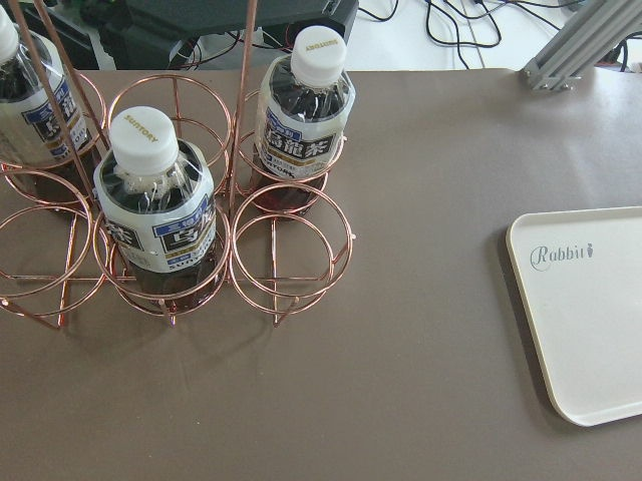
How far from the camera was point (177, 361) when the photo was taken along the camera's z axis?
1.288 ft

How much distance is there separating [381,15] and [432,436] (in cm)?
60.2

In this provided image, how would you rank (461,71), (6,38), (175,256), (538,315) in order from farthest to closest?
(461,71) → (538,315) → (175,256) → (6,38)

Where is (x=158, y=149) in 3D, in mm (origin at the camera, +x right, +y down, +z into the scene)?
(-77, -44, 220)

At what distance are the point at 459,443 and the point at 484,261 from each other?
0.183 meters

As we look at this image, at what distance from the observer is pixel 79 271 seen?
398 mm

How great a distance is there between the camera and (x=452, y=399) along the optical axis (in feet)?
1.432

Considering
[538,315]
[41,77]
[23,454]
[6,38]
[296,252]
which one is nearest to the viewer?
[41,77]

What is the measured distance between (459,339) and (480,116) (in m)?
0.269

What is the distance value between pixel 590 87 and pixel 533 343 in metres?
0.365

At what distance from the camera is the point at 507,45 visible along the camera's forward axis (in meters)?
0.753

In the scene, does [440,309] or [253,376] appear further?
[440,309]

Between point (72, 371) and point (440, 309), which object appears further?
point (440, 309)

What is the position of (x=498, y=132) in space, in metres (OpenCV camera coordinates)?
(0.209, -0.131, 0.553)

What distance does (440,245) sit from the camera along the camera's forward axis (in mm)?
487

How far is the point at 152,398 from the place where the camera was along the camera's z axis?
37.9 centimetres

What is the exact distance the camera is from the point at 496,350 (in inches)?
18.20

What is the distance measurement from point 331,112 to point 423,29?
20.66 inches

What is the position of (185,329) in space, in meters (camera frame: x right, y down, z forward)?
(-0.118, 0.074, 0.403)

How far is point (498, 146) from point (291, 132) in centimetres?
33.9

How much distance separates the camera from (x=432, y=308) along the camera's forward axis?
0.462 metres

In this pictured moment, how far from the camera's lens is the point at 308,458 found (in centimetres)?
39.1

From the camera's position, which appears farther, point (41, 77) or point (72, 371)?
point (72, 371)
